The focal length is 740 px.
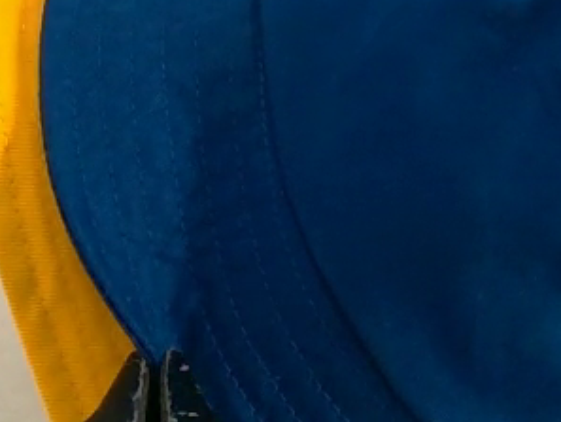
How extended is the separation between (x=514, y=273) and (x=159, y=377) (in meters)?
0.09

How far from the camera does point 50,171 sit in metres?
0.15

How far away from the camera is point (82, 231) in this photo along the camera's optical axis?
14.8 centimetres

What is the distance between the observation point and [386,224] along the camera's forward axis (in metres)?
0.18

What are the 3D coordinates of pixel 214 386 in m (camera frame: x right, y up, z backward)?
(-0.014, -0.038, -0.156)

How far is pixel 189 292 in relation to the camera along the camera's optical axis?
162 millimetres

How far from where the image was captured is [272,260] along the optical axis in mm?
173

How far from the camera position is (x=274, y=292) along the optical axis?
17.0cm

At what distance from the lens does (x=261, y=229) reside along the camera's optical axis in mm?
174

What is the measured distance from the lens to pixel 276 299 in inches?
6.68

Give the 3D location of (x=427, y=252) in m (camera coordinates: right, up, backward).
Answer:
(0.034, -0.010, -0.179)

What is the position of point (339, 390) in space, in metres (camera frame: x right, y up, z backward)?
(0.013, -0.041, -0.168)

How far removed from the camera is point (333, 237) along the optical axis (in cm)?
17.8

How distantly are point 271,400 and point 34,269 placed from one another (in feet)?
0.19
